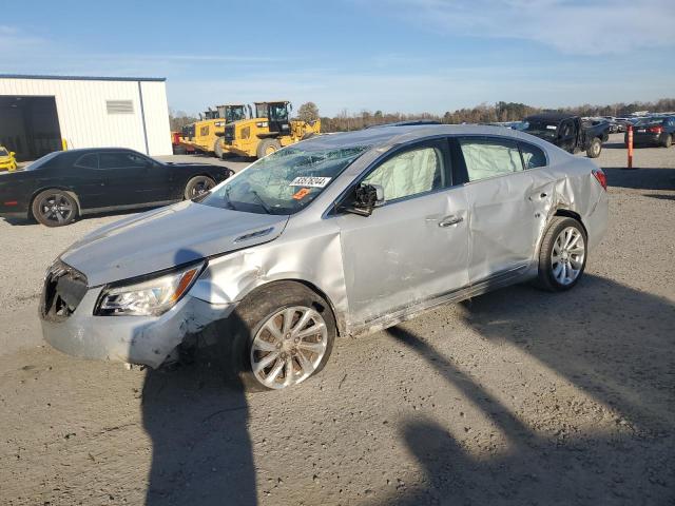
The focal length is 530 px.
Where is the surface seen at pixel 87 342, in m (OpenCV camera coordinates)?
(-1.47, 0.52, 3.10)

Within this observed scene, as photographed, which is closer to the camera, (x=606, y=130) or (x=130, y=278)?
(x=130, y=278)

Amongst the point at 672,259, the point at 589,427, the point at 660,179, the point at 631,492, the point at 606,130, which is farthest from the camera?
the point at 606,130

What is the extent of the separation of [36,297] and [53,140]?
121 ft

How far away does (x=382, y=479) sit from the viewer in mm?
2561

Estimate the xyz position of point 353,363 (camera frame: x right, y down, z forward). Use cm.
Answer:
(12, 79, 379)

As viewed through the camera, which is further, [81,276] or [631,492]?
[81,276]

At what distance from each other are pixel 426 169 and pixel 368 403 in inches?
73.4

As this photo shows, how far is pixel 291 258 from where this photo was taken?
3.33 metres

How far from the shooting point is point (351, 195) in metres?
3.64

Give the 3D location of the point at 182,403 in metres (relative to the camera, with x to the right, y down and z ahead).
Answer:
(-0.98, 0.95, 3.34)

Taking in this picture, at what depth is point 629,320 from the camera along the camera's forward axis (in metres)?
4.27

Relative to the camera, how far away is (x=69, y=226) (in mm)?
10055

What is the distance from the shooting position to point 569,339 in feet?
13.1

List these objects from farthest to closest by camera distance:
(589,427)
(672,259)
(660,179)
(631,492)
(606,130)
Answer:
(606,130), (660,179), (672,259), (589,427), (631,492)

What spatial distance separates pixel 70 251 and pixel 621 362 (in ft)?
12.7

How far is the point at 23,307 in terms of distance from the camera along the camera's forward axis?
208 inches

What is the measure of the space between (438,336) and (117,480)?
8.14 ft

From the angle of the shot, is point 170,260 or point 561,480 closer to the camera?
point 561,480

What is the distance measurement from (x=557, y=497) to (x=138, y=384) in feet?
8.75

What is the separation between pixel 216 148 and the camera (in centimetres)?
2748

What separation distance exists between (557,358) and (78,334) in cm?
314

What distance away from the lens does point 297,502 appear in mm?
2447
